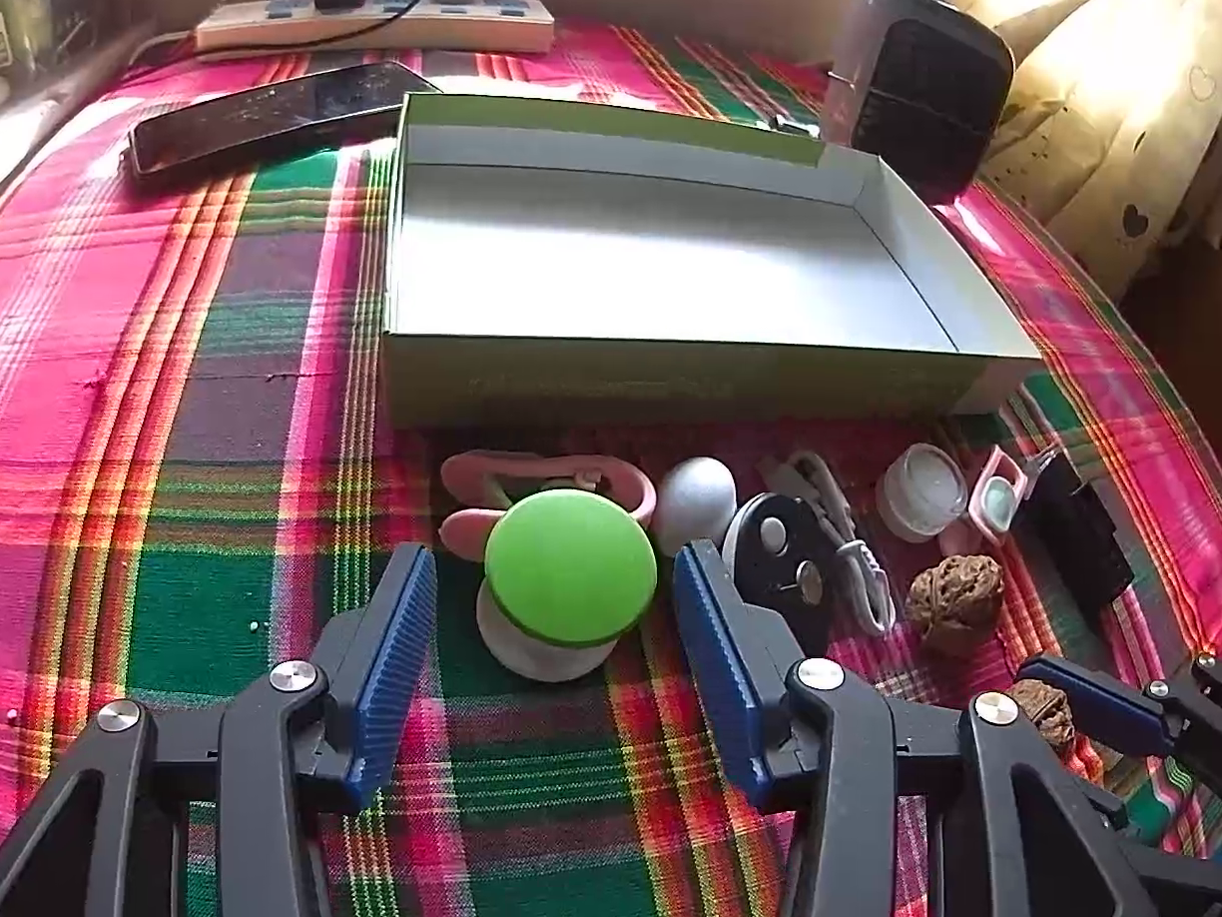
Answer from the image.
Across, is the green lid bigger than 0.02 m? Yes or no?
yes
